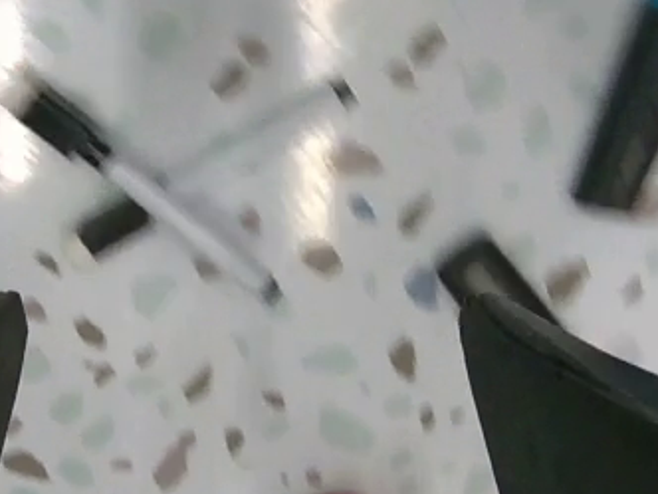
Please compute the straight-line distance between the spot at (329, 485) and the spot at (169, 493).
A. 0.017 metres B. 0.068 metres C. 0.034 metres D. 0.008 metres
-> B
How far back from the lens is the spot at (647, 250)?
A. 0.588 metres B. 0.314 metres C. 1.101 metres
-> B
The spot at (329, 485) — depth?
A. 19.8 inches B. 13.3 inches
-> B
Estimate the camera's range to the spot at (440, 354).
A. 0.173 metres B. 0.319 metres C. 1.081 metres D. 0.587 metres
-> B
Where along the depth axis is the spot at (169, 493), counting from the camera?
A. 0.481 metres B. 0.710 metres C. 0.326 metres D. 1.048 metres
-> C
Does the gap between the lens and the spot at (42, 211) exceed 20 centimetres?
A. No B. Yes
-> B
